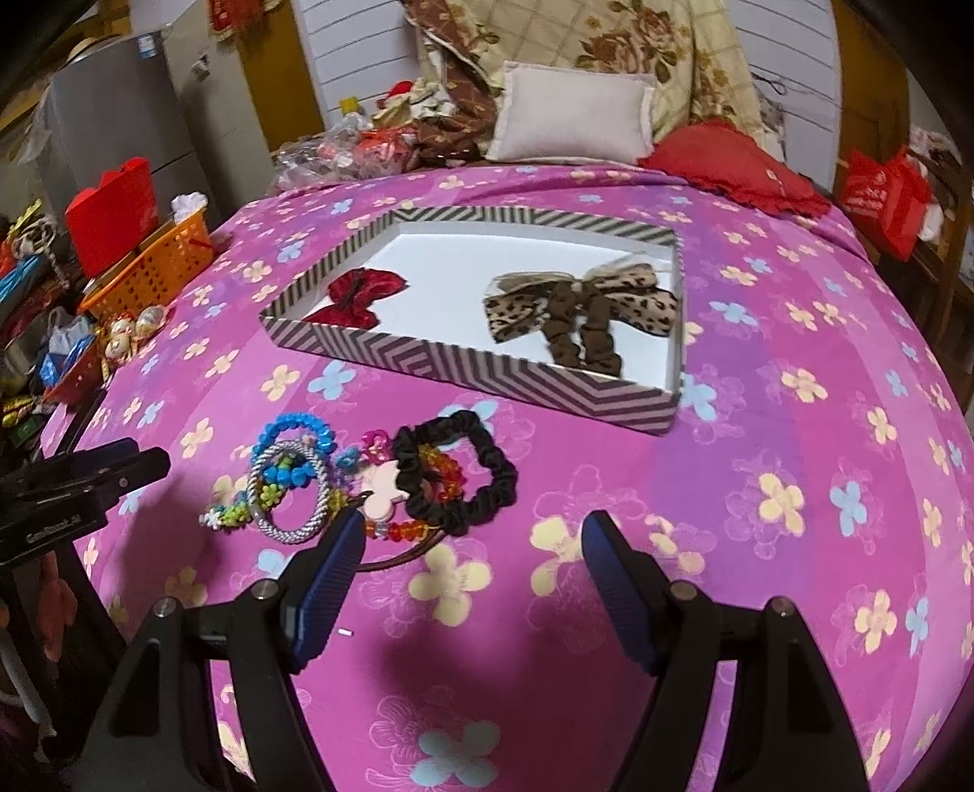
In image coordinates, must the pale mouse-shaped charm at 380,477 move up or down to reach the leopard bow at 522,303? up
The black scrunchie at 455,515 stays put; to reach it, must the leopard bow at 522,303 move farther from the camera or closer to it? closer
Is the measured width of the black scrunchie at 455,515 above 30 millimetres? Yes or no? Yes
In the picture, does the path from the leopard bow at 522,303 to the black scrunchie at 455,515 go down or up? down
